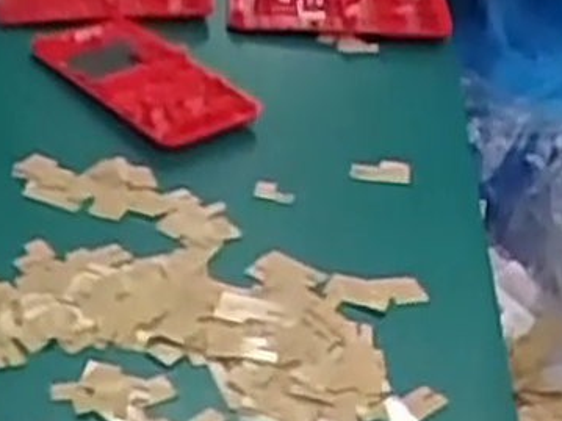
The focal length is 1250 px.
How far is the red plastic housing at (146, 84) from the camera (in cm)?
65.8
